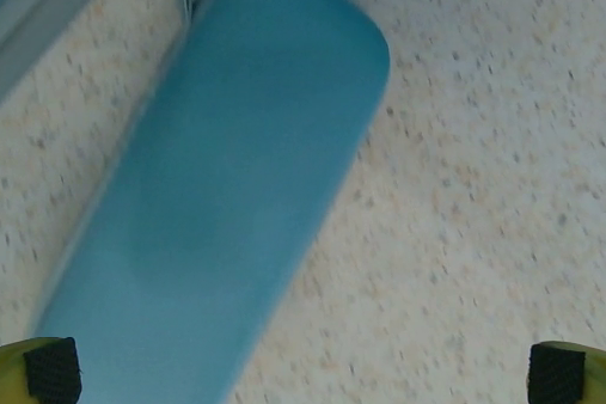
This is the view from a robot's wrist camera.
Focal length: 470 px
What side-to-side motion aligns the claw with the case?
left 2.3 cm

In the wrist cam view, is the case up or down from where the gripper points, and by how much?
up 0.4 cm

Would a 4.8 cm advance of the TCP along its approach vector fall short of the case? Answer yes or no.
yes

